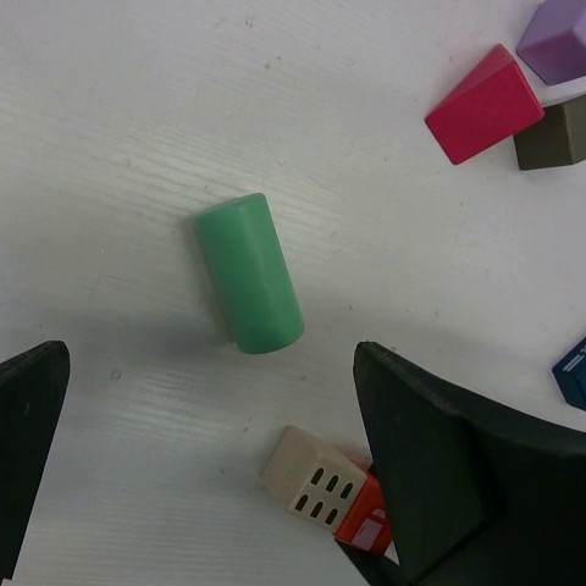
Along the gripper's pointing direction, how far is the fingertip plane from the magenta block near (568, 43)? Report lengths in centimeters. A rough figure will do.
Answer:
Ignoring sideways offset, the magenta block near (568, 43) is ahead of the fingertips along the gripper's pointing direction by 15 cm.
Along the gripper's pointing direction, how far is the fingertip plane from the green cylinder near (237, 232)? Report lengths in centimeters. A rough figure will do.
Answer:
Ignoring sideways offset, the green cylinder near (237, 232) is ahead of the fingertips along the gripper's pointing direction by 5 cm.
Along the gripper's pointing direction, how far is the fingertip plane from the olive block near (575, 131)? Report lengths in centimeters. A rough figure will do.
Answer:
Ignoring sideways offset, the olive block near (575, 131) is ahead of the fingertips along the gripper's pointing direction by 12 cm.
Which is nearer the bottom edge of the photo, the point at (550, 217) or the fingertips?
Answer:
The fingertips are nearer the bottom of the photo than the point at (550, 217).
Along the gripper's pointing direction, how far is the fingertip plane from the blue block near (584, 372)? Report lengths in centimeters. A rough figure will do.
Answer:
Ignoring sideways offset, the blue block near (584, 372) is ahead of the fingertips along the gripper's pointing direction by 6 cm.
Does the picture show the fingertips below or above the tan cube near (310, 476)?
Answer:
The fingertips appear above the tan cube near (310, 476) in the picture.
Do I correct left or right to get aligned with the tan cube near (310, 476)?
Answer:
For alignment with the tan cube near (310, 476), the direction of travel is right.
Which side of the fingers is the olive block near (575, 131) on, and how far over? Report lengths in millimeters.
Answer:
The left/right displacement of the olive block near (575, 131) relative to the tool tip is 167 mm to the right.
